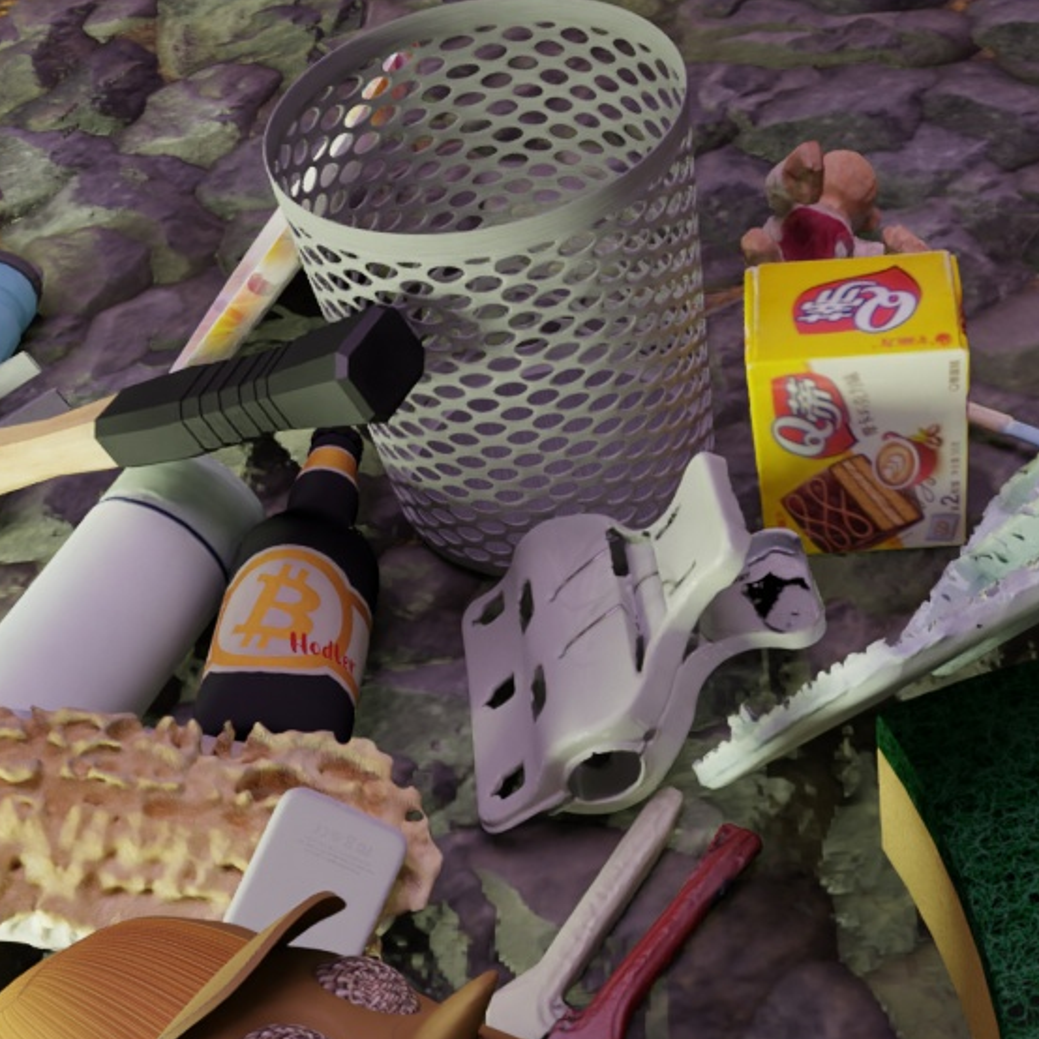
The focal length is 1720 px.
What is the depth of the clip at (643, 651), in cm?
64.4
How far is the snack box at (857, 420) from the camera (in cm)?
68.2
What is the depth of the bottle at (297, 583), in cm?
69.1
